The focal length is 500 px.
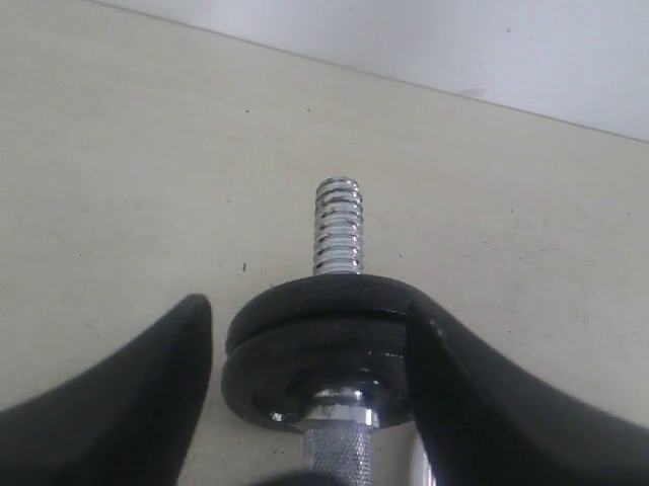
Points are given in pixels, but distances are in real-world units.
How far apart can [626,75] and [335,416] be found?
365mm

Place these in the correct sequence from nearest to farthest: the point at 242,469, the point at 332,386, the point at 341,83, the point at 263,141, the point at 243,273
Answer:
the point at 332,386 → the point at 242,469 → the point at 243,273 → the point at 263,141 → the point at 341,83

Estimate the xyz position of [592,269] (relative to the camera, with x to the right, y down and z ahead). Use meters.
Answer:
(0.199, 0.036, 0.371)

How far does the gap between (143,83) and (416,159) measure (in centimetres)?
19.5

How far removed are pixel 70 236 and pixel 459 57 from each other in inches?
11.54

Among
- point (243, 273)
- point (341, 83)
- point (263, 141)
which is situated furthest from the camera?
point (341, 83)

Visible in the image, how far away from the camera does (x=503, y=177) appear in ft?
1.28

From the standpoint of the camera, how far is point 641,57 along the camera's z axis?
0.38 m

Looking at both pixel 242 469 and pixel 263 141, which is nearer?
pixel 242 469

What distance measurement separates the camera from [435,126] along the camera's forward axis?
0.40 m

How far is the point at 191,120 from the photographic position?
319 mm

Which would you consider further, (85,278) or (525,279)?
(525,279)

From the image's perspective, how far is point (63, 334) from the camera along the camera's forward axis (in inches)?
9.07

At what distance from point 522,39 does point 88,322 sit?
336 millimetres

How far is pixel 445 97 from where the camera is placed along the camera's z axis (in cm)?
41.7

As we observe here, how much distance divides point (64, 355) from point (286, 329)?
11.8 centimetres

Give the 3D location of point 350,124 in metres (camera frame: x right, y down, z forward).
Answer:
(0.020, -0.071, 0.366)

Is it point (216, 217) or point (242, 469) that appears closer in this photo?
point (242, 469)

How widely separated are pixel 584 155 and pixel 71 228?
407mm

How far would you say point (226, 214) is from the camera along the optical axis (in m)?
0.29

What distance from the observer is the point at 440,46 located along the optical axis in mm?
370

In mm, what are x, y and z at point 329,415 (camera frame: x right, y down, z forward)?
(2, 73, 188)

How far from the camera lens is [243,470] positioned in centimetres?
22.6
